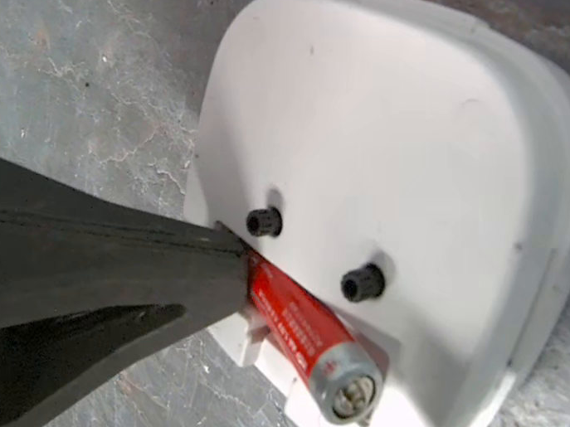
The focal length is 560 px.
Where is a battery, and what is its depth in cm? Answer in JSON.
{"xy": [333, 366], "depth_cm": 11.2}
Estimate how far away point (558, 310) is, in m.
0.120
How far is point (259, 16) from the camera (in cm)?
14.0
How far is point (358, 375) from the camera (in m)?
0.112
